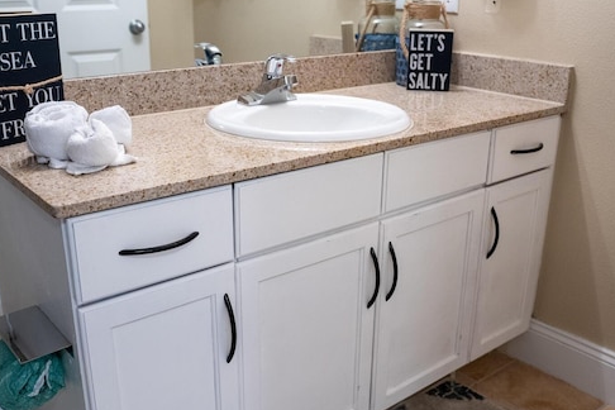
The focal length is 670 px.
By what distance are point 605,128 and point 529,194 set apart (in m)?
0.27

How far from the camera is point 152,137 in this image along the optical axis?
1.49 m

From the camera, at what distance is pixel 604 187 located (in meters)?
1.93

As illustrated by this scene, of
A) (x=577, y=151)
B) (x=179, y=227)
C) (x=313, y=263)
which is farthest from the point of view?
(x=577, y=151)

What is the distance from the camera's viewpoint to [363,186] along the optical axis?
1.50m

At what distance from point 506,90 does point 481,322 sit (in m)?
0.70

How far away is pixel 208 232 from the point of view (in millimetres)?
1269

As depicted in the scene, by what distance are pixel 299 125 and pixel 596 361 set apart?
45.9 inches

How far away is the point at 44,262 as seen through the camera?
4.03 feet

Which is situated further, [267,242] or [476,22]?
[476,22]

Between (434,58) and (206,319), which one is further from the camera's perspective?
(434,58)

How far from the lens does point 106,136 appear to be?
4.03 feet

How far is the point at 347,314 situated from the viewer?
5.16 feet

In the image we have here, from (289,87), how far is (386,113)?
0.27m

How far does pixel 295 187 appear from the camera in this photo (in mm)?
1375

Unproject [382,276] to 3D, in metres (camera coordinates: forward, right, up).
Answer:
(1.62, 0.18, -0.17)

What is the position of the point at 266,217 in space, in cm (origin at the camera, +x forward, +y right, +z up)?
(135, -8, -2)

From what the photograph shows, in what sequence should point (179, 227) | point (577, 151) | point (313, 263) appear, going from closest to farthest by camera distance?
point (179, 227) < point (313, 263) < point (577, 151)

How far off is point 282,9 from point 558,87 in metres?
0.82

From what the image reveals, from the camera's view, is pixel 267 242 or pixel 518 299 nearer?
pixel 267 242

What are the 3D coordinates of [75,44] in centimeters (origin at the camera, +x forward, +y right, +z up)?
(154, -53, 37)

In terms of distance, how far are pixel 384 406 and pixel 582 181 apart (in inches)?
34.4

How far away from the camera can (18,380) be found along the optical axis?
1.27 meters
